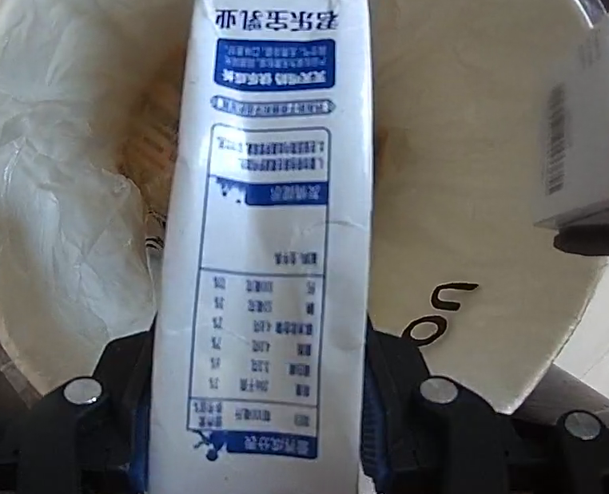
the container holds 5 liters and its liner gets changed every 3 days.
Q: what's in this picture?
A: a white carton with upside-down chinese text is in front of a black gripper, above a pale round container with a plastic liner.
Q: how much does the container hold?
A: it holds 5 liters.
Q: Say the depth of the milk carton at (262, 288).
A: Its depth is about 8.3 centimetres.
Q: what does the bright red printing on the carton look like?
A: the printing on the carton is actually blue, not red.
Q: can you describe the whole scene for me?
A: a tall white carton fills the middle of the view, with black gripper parts on both sides near the bottom. behind it is a round, cream-colored container with a crinkly plastic liner and some dark lettering. part of a pale box with a barcode shows at the right edge.
